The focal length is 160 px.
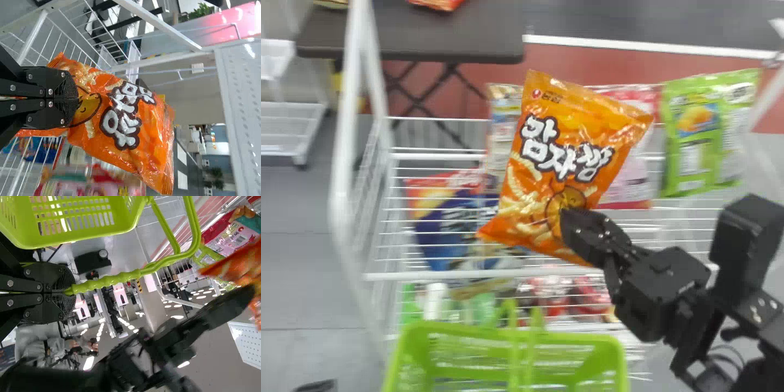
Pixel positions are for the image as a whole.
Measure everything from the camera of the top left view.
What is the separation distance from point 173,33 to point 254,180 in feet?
1.102

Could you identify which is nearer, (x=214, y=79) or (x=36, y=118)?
(x=36, y=118)

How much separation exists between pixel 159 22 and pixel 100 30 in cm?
194.9

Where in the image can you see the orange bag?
(139, 134)

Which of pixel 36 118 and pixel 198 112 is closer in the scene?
pixel 36 118

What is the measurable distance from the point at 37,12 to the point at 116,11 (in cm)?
266.6

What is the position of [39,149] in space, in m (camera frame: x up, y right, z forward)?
(-0.129, -0.226, 0.388)

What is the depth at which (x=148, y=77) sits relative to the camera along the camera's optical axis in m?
1.872

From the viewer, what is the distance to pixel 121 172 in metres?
0.334

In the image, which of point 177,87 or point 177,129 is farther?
point 177,129

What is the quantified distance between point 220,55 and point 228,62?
3.1cm

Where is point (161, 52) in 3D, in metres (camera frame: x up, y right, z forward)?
(0.576, 0.381, 2.091)

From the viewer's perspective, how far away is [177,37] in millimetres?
398

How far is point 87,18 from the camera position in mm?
2008

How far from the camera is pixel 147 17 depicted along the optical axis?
1.173 ft

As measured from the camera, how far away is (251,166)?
0.913 feet

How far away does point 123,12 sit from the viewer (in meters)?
2.952

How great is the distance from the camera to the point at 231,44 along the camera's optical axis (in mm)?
403
